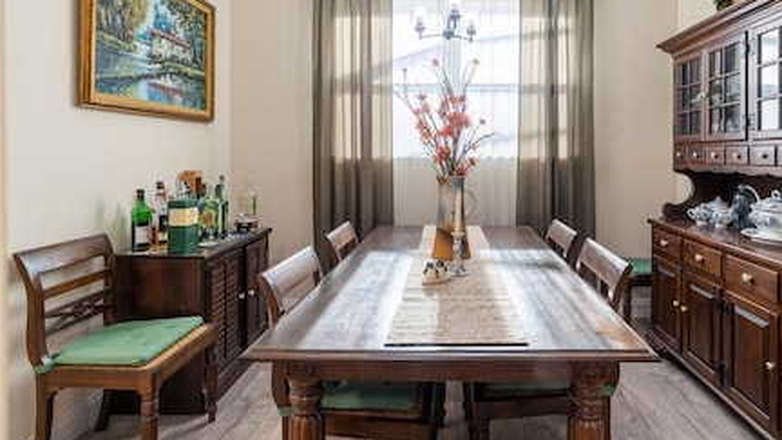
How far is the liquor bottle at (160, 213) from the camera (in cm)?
273.2
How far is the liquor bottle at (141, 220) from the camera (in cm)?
262.9
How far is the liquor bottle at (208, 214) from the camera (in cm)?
294.7
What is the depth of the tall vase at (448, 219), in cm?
224.2
